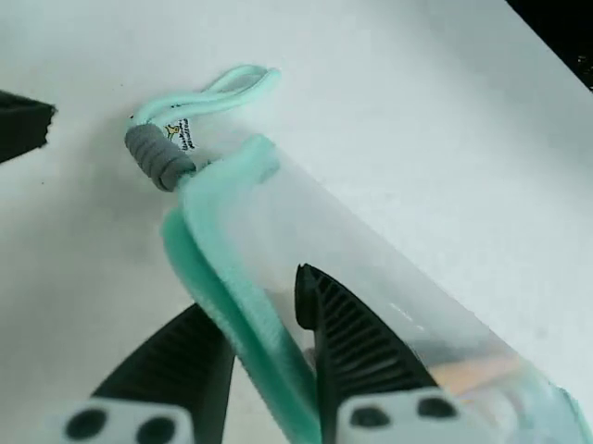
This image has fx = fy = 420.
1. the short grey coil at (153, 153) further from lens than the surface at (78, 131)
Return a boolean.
false
